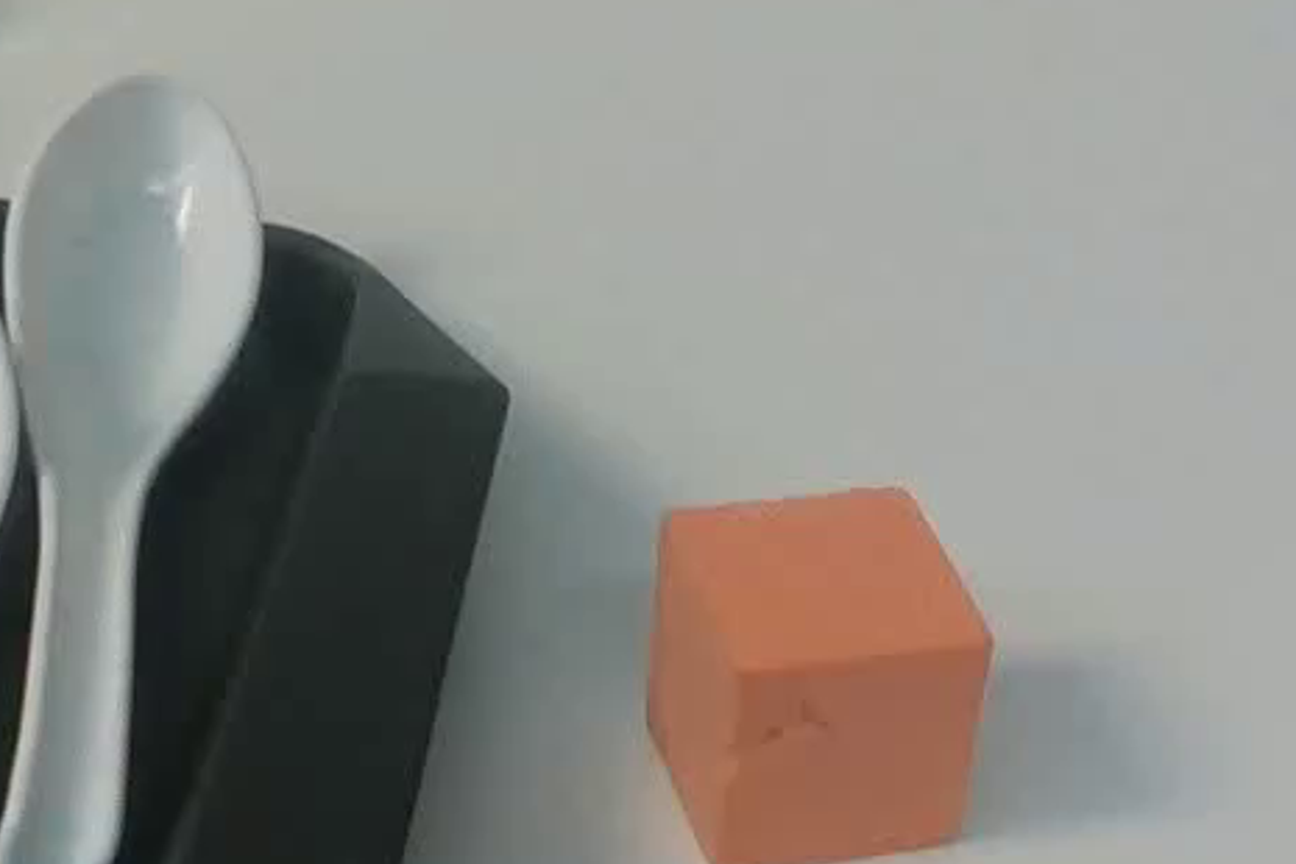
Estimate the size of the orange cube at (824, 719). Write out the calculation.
Real span ≈ 4.5 cm
Endpoints: (801, 498), (840, 861)
Span in pixels = sqrt((840 - 801)^2 + (861 - 498)^2) = 365 px
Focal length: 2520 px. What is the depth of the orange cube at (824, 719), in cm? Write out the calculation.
Depth = focal length * real span / span in pixels = 2520 * 4.5 / 365 = 31.1 cm
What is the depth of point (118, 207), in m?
0.364
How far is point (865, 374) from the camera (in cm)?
39.5
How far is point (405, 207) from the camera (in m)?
0.429
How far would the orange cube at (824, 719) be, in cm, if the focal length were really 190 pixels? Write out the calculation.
Depth = focal length * real span / span in pixels = 190 * 4.5 / 365 = 2.3 cm
